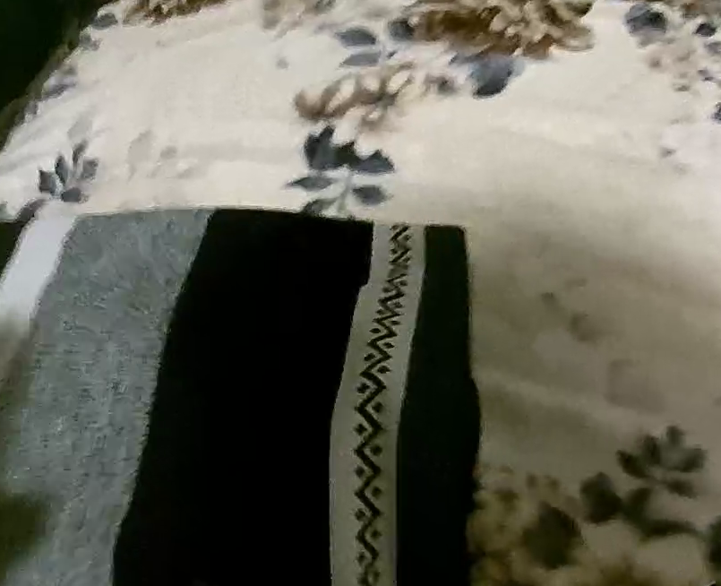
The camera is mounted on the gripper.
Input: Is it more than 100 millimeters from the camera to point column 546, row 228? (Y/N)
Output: Y.
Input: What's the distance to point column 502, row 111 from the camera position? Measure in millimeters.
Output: 302
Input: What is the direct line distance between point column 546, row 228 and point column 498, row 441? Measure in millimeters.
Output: 112
